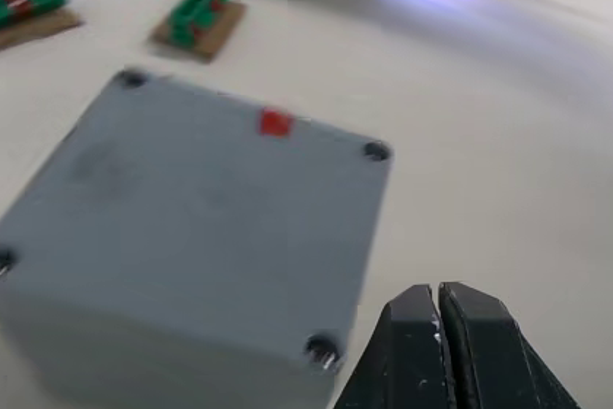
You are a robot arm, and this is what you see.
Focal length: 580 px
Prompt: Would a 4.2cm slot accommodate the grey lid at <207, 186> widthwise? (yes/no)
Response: no

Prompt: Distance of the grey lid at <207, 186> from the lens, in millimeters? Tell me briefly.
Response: The depth of the grey lid at <207, 186> is 126mm.

